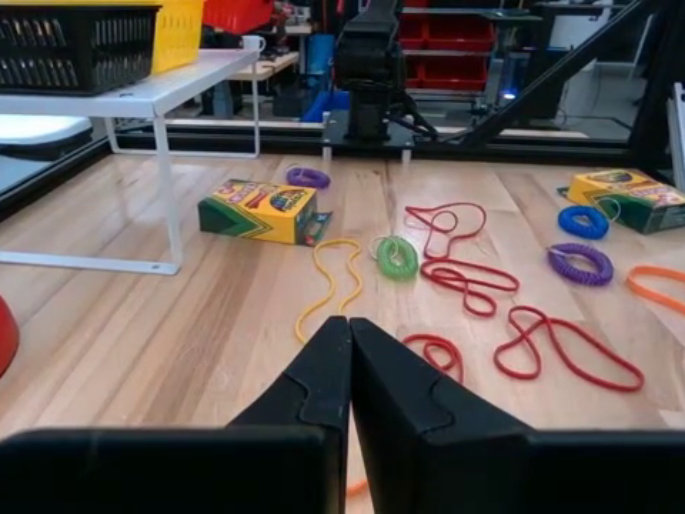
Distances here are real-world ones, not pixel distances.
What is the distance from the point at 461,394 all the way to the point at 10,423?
0.263 meters

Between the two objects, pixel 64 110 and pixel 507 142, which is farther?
pixel 507 142

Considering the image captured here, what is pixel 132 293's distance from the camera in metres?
0.341

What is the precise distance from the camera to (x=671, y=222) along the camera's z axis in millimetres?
469

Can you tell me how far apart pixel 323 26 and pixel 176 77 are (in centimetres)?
340.9

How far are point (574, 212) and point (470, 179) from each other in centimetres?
14.0

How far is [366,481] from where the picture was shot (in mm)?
216

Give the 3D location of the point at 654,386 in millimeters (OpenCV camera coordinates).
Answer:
(182, 76, 282)

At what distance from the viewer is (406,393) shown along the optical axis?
0.069 m

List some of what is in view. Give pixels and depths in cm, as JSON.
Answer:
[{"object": "white shelf", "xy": [106, 106], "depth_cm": 29.8}, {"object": "crayon box", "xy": [261, 212], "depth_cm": 41.1}]

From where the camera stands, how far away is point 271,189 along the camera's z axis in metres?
0.458

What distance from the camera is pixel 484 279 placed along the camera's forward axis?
0.379m

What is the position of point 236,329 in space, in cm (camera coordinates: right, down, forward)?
(-7.3, 4.9, 31.1)

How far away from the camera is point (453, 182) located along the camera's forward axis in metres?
0.572

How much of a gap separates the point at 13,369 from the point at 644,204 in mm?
537

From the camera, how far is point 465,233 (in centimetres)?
44.9

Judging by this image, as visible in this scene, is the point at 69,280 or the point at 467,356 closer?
the point at 467,356

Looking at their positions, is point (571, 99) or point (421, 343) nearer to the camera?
point (421, 343)
